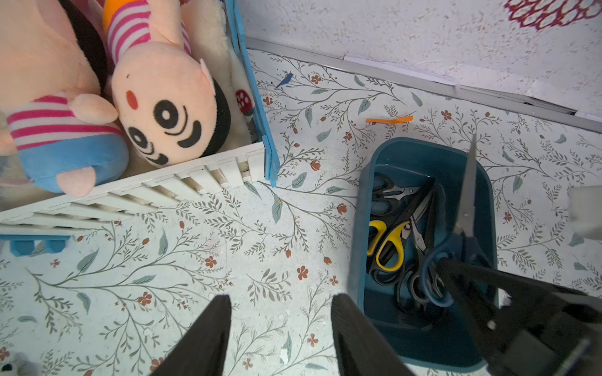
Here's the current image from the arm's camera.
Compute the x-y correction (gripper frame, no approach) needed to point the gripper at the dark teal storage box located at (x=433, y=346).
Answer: Right by 18 centimeters, down by 20 centimeters.
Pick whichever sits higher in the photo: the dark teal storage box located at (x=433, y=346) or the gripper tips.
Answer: The gripper tips.
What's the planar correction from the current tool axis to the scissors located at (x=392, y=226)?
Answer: Right by 15 centimeters, down by 10 centimeters.
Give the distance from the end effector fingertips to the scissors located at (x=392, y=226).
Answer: Approx. 26 centimeters.
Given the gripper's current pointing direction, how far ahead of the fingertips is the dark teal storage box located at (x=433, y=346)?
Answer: Approx. 9 centimeters.
